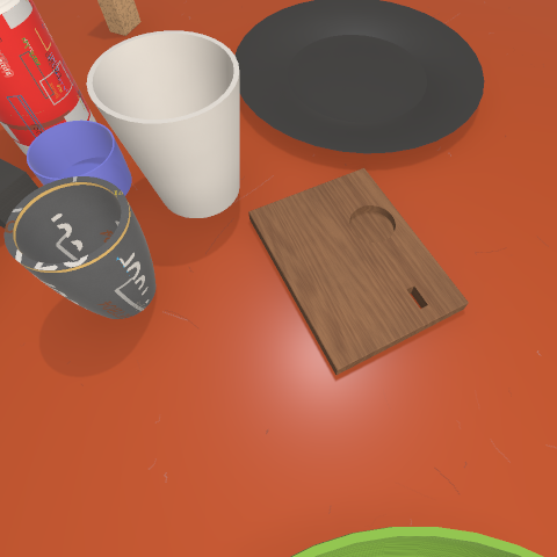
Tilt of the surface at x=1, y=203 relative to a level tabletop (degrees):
90 degrees
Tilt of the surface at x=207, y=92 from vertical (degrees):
8 degrees
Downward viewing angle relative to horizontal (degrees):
60 degrees
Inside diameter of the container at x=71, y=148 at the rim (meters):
0.054 m
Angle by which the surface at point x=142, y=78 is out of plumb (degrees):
8 degrees
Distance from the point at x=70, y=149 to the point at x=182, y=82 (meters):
0.105 m
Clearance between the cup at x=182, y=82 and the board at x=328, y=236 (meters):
0.019 m
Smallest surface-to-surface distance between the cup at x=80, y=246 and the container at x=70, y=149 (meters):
0.044 m
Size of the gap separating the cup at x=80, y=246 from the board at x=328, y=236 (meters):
0.071 m
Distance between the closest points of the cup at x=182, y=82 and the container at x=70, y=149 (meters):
0.017 m
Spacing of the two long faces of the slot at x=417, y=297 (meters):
0.006 m
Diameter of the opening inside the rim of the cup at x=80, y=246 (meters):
0.050 m
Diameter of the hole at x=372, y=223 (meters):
0.032 m
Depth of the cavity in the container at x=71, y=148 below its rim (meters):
0.033 m
